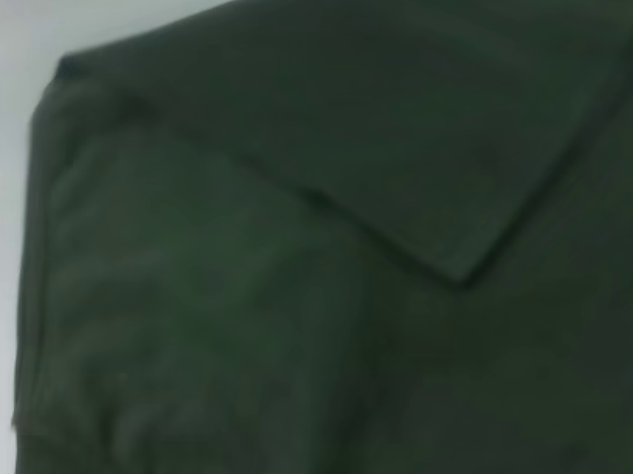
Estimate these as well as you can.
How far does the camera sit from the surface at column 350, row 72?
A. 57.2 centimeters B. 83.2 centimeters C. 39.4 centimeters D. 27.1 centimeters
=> C.
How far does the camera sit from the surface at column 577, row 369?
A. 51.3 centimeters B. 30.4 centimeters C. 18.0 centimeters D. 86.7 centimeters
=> B.
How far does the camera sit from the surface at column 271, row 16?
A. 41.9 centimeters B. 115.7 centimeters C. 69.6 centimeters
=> A.
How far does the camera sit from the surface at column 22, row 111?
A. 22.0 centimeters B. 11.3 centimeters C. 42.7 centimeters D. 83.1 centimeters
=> C.
